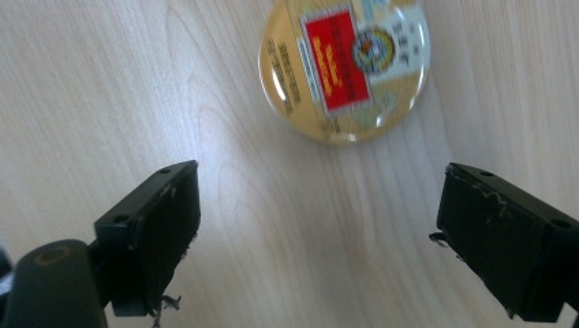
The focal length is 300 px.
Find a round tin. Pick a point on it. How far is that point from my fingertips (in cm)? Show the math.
Where the fingertips would meet: at (312, 181), depth: about 11.2 cm
Round tin: at (344, 51), depth: about 11.8 cm
Forward = object depth - fingertip depth = 11.8 - 11.2 = 0.6 cm
Right of the fingertips: about 1.3 cm
Down from the fingertips: about -5.1 cm
Distance = sqrt(forward^2 + right^2 + down^2) = sqrt(0.6^2 + 1.3^2 + (-5.1)^2) = 5.3 cm
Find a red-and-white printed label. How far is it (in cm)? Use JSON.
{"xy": [331, 29], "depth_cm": 11.6}
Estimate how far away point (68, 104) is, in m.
0.14
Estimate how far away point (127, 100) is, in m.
0.14
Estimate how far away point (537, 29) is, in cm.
14.1
